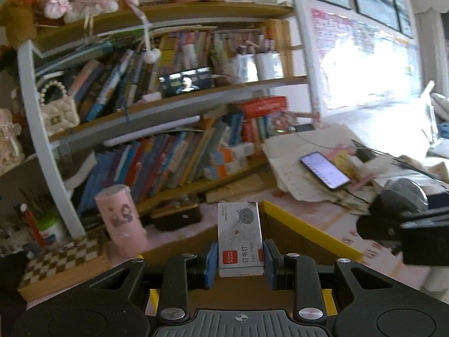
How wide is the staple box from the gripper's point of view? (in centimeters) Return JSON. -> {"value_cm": 2.9}
